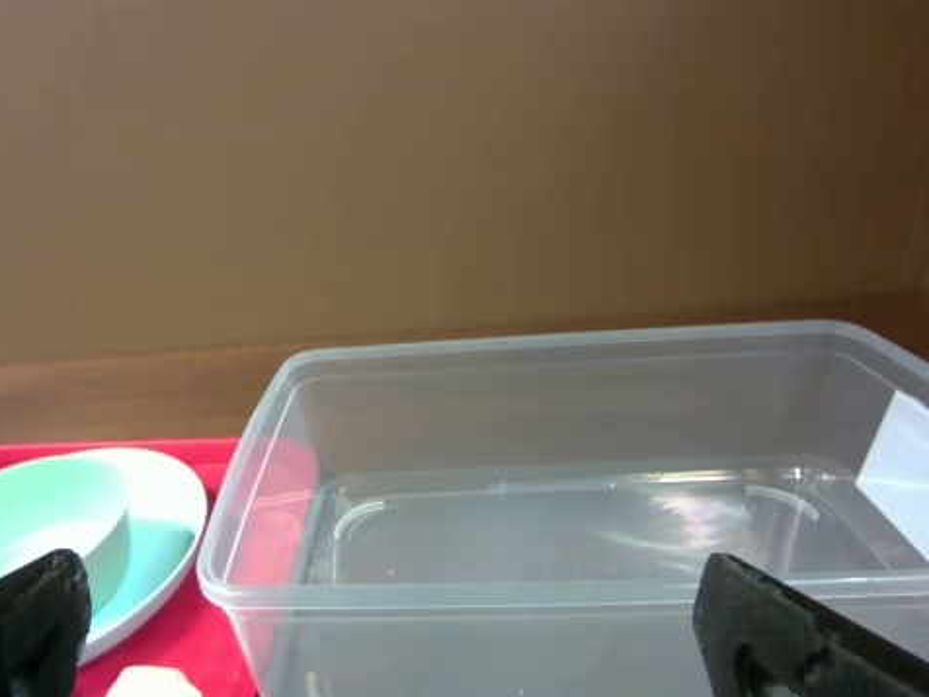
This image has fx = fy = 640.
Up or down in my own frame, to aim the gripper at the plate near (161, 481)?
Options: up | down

down

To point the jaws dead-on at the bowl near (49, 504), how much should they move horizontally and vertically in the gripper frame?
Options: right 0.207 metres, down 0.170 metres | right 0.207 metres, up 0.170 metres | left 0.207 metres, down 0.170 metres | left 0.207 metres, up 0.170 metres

left 0.207 metres, down 0.170 metres

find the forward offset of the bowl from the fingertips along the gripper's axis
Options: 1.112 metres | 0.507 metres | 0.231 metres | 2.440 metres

0.231 metres

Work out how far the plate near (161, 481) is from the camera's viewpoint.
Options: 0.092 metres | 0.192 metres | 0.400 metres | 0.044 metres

0.400 metres

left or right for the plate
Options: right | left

left

